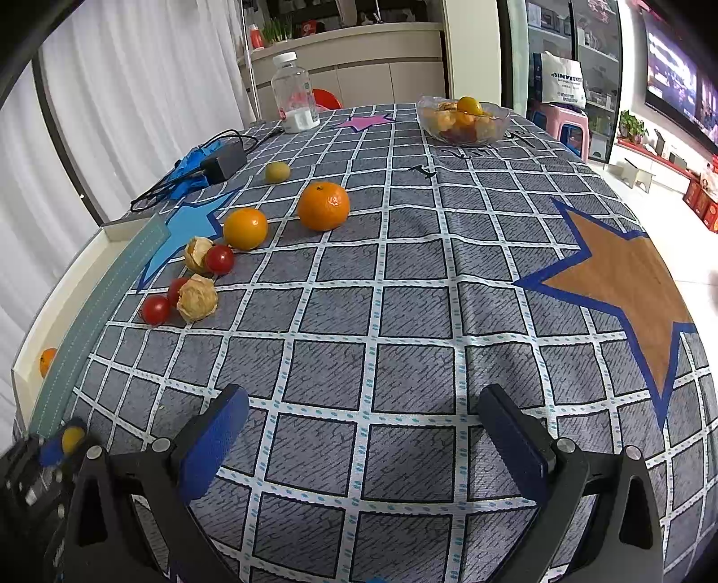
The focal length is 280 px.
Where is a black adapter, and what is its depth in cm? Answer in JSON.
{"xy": [225, 161], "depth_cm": 31.4}
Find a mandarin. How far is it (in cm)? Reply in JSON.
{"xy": [322, 206], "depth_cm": 18.3}
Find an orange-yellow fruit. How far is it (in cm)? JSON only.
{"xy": [245, 227], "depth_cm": 18.4}
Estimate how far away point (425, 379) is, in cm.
12.0
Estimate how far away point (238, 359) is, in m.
0.140
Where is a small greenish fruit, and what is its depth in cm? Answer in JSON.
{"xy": [277, 171], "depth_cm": 26.4}
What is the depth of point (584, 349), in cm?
11.1
